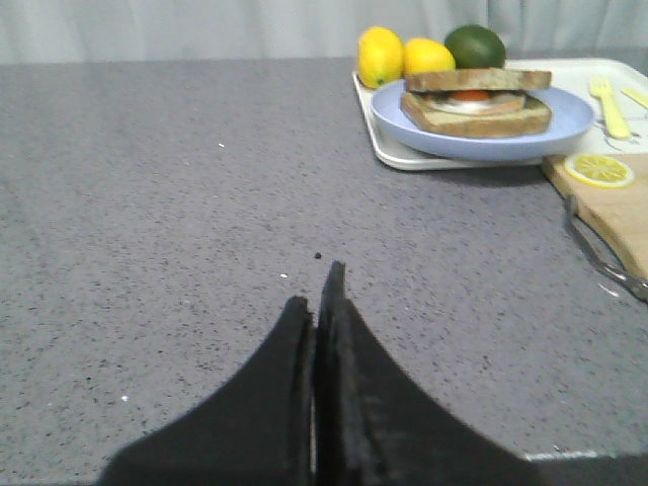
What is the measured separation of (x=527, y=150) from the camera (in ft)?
1.43

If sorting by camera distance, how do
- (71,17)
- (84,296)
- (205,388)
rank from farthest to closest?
(71,17) → (84,296) → (205,388)

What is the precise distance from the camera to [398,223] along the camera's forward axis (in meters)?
0.42

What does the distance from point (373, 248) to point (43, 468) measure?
0.25 m

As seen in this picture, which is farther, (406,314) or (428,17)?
(428,17)

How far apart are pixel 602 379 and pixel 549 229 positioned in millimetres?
148

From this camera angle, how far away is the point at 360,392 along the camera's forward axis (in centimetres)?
7.7

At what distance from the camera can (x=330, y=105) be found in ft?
2.05

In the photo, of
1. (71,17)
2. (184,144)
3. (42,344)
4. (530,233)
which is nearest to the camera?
(42,344)

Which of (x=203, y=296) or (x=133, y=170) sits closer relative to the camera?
(x=203, y=296)

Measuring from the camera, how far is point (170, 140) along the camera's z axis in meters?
0.55

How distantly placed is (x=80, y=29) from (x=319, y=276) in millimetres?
589

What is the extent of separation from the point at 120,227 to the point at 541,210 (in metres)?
0.36

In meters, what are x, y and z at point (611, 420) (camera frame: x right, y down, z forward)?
(0.155, 0.109, 0.272)

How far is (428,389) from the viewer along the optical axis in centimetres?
28.8

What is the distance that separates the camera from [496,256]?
383 mm

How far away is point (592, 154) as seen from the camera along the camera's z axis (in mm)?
475

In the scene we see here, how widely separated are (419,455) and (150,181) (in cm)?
46.3

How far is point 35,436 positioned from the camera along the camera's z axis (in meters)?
0.27

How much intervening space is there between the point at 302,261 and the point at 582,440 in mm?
212

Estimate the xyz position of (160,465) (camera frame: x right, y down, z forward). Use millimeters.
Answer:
(-18, 27, 55)

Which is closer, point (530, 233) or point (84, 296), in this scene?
point (84, 296)

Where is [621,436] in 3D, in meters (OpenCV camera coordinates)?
(0.156, 0.114, 0.264)
